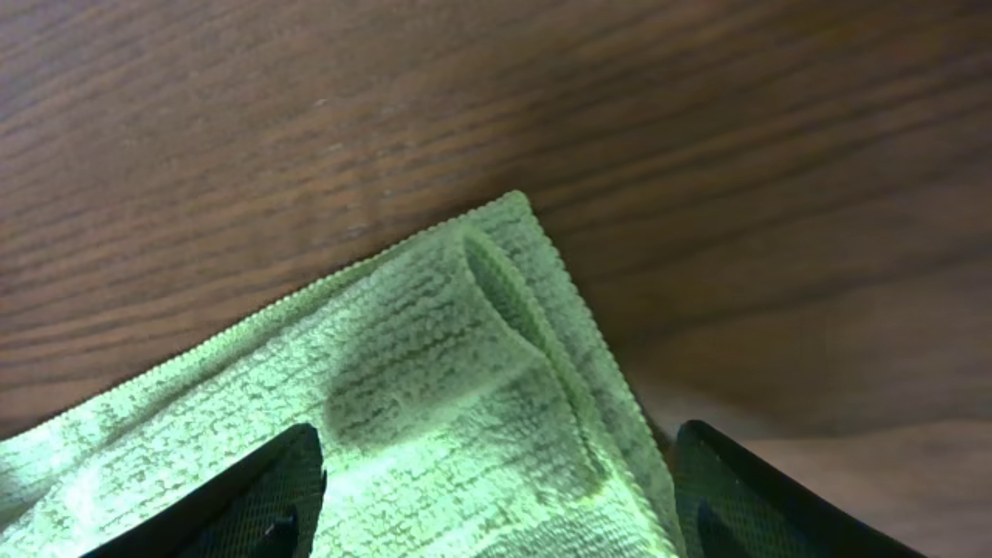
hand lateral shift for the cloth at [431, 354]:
1.4 centimeters to the left
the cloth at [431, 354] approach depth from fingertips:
2.8 centimeters
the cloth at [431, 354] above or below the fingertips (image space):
above
